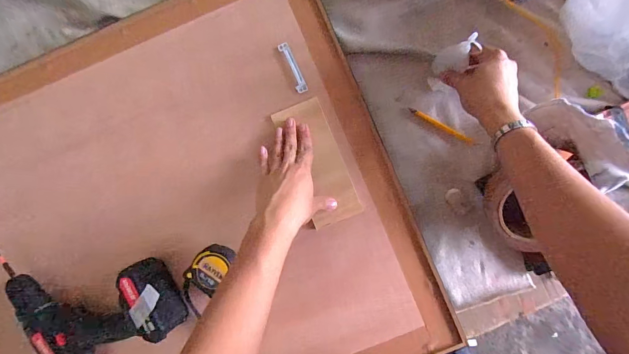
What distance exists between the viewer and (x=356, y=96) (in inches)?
20.23

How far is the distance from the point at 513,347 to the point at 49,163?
1.507m

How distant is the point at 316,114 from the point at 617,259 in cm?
37.8

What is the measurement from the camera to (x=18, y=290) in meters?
0.491

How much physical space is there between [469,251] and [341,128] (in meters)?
0.271

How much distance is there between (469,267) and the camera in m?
0.515

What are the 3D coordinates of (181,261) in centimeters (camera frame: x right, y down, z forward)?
(-20.6, 13.1, 52.2)

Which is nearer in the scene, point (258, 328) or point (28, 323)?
point (258, 328)

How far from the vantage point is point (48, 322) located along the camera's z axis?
1.590 feet

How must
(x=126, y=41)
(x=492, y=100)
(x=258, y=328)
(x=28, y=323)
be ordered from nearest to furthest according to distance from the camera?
1. (x=258, y=328)
2. (x=492, y=100)
3. (x=28, y=323)
4. (x=126, y=41)

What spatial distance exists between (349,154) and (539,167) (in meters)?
0.240

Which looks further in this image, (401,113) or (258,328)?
(401,113)

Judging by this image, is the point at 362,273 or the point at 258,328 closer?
the point at 258,328

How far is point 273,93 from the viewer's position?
523mm

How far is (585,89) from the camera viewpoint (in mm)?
515

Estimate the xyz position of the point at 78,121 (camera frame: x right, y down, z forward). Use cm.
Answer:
(-39.6, -9.4, 56.6)

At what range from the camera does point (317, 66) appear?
515 millimetres

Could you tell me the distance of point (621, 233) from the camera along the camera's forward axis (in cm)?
28.7

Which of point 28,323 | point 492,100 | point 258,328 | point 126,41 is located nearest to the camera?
point 258,328

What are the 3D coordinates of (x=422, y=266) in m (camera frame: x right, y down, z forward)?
(0.158, 0.131, 0.494)

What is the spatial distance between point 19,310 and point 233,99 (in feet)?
1.425

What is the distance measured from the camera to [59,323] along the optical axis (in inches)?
19.27

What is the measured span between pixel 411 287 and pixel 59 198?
0.593 metres
